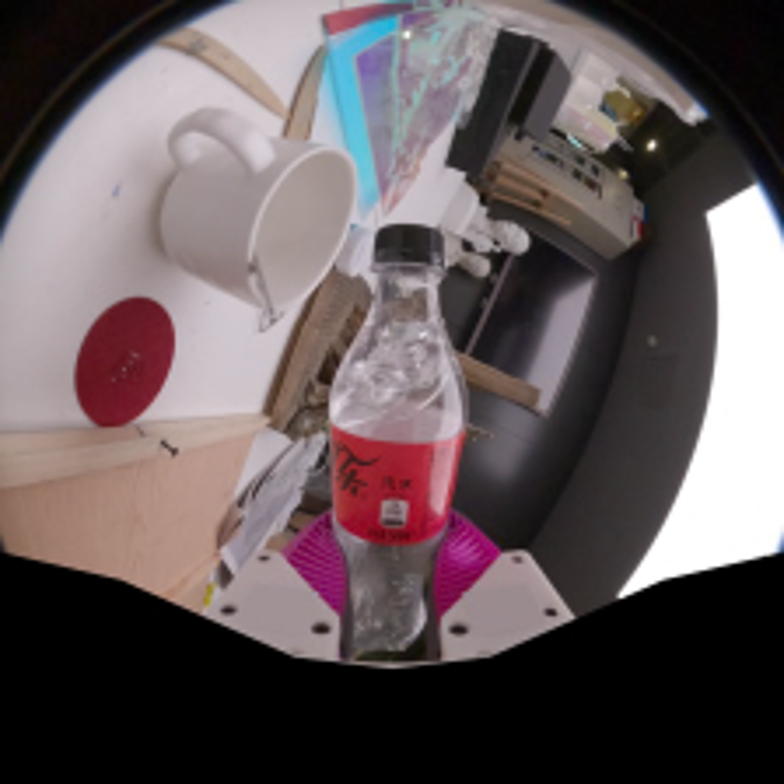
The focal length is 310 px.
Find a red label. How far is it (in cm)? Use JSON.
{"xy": [383, 491], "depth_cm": 9.6}
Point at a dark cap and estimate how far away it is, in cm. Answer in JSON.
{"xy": [404, 243], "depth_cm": 9.7}
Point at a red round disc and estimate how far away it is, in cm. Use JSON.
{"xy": [138, 348], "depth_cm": 13.8}
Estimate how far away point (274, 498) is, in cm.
63.1
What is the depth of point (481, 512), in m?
2.50
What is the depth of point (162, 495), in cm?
21.6
